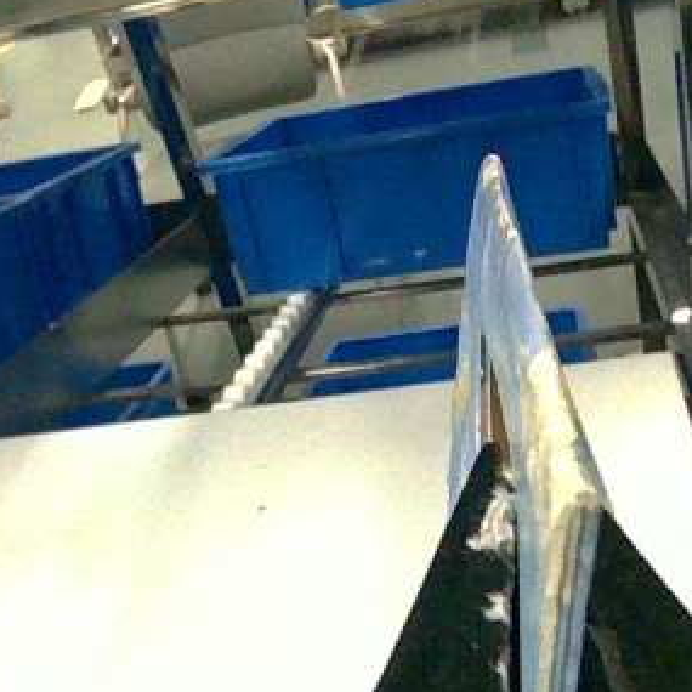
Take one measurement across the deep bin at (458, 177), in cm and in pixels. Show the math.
True size ≈ 42.7 cm
Endpoints: (224, 215), (610, 154)
Apparent size = sqrt((610 - 224)^2 + (215 - 154)^2) = 391 px
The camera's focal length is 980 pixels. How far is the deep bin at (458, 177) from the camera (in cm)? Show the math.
Distance from the camera = focal length * true size / apparent size = 980 * 42.7 / 391 = 107.0 cm
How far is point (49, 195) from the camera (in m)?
1.149
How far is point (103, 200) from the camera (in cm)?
128.7
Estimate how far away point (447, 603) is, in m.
0.073
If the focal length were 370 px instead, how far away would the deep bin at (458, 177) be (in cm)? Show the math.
Distance from the camera = focal length * true size / apparent size = 370 * 42.7 / 391 = 40.4 cm
